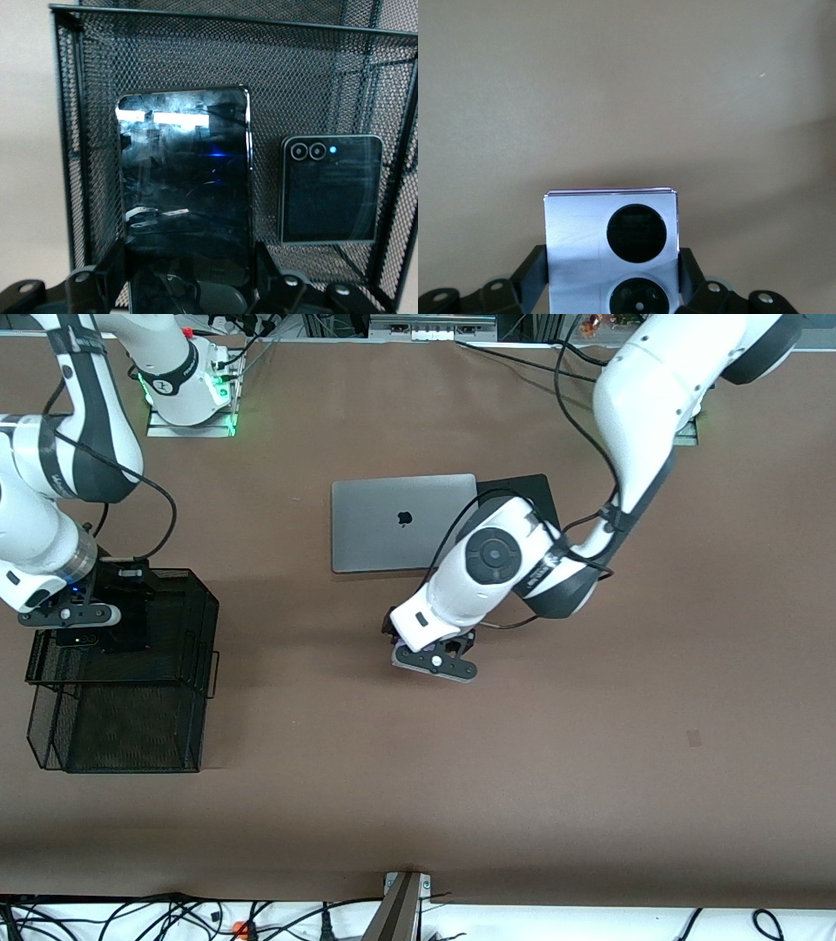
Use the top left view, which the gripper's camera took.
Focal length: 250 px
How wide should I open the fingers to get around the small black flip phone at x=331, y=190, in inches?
2.7 in
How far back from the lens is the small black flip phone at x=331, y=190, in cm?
18.1 cm
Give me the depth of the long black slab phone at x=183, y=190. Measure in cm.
13.9 cm
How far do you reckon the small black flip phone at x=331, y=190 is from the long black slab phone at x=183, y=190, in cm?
11.0 cm
